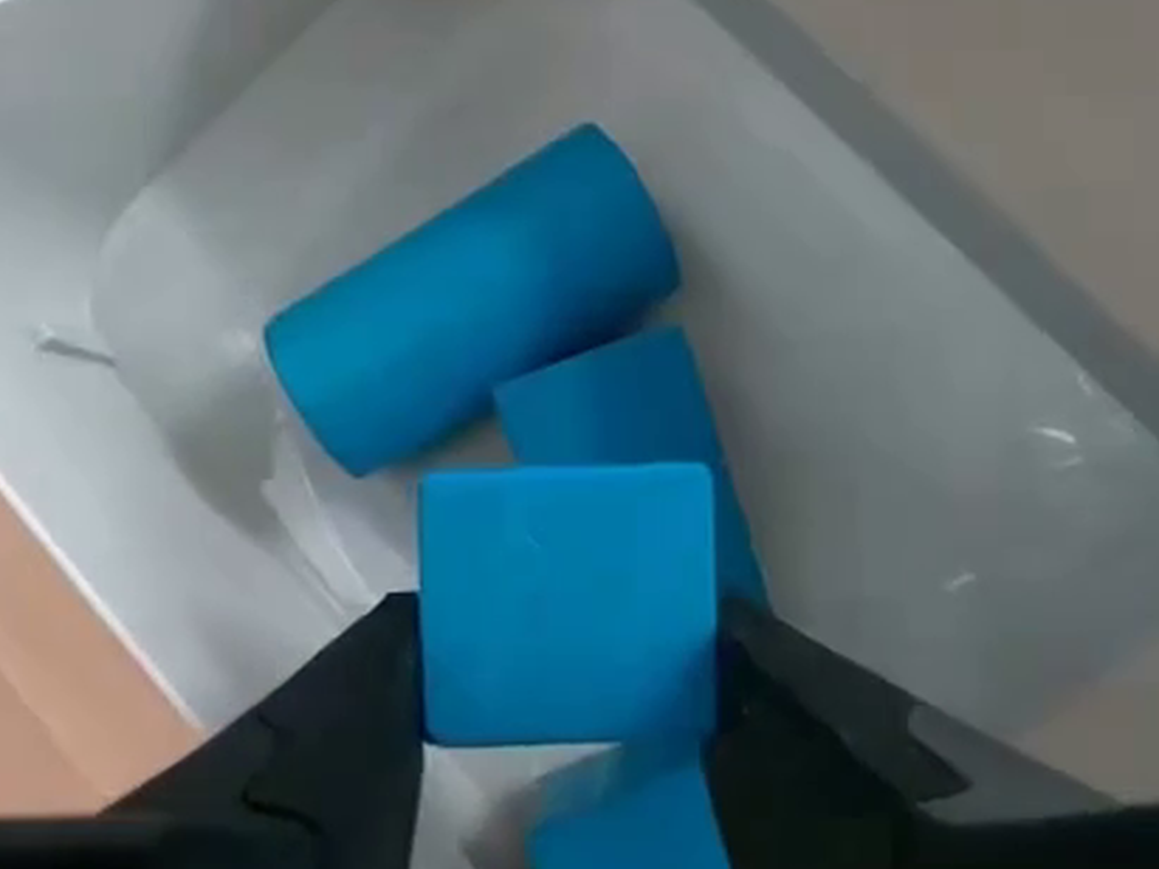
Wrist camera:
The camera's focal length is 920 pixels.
### Give the depth of the blue block seen at [565, 551] relative to the camera.
3.5 in.

### Tell me the width of the blue block seen at [565, 551] in the real world.
1.1 in.

